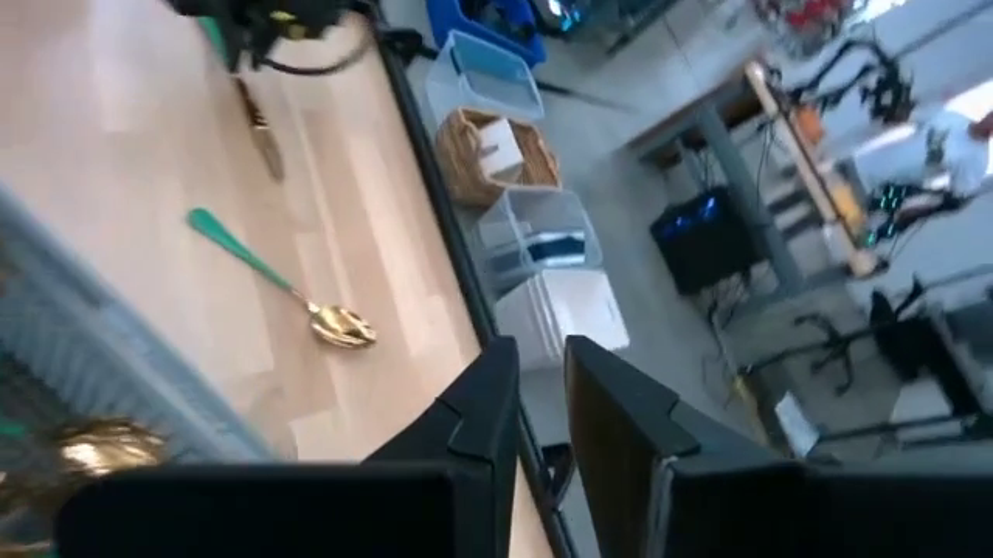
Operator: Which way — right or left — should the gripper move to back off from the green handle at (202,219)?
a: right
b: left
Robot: a: right
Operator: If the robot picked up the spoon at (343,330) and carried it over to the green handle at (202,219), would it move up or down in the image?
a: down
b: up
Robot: b: up
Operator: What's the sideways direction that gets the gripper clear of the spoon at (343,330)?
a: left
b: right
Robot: b: right
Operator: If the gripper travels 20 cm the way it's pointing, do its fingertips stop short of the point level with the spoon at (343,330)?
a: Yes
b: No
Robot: a: Yes
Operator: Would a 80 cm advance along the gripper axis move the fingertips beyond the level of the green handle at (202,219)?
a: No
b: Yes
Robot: b: Yes
